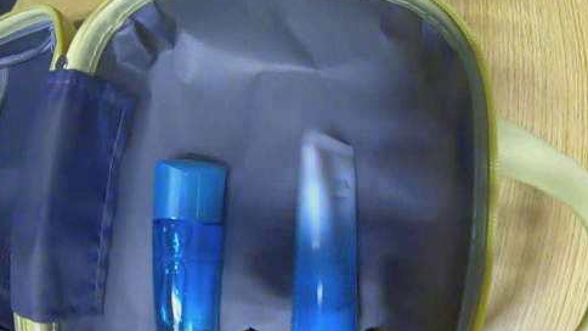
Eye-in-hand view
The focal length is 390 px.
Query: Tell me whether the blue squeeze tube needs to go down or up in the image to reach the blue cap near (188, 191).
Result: Up
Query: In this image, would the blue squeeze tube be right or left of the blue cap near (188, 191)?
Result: Right
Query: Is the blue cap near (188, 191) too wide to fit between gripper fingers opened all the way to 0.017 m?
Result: Yes
